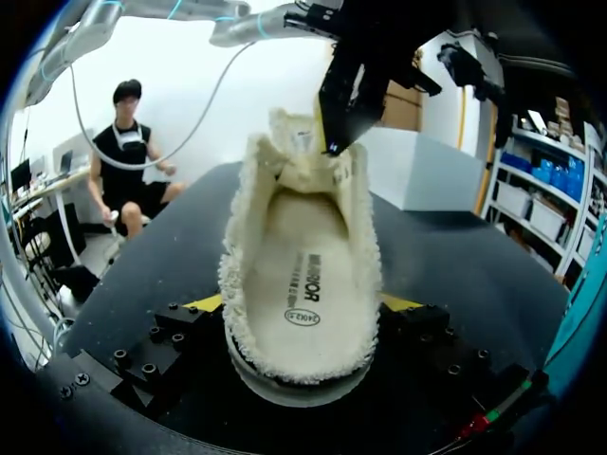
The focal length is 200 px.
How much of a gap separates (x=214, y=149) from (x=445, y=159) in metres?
1.473

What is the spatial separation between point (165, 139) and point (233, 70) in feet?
2.478

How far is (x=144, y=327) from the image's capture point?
86mm

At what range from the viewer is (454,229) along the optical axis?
27.1 centimetres

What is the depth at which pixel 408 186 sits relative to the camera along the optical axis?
30.9 centimetres

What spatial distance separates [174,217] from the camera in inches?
9.11

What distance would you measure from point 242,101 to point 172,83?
25.47 inches

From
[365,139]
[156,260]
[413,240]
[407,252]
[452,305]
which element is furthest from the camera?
[365,139]

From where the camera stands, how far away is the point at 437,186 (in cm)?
32.7

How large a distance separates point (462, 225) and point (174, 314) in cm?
42.8

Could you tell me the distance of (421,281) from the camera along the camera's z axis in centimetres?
15.6

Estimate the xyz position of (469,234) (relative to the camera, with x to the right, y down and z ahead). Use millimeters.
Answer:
(287, 19, 259)

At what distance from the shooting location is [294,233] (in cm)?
15.6

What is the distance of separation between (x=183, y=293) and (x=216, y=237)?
84mm

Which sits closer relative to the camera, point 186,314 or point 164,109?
point 186,314

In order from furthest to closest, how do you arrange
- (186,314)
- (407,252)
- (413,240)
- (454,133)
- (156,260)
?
(454,133), (413,240), (407,252), (156,260), (186,314)

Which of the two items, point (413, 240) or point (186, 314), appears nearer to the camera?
point (186, 314)

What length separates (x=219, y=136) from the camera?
4.291 feet

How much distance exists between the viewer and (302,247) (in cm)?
14.6

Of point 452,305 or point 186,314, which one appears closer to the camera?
point 186,314

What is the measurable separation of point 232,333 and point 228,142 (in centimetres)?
152.6

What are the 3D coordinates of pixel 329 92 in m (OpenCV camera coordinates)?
(0.017, -0.083, 0.107)

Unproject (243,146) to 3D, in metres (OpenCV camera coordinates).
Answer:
(-0.444, -0.576, 1.374)
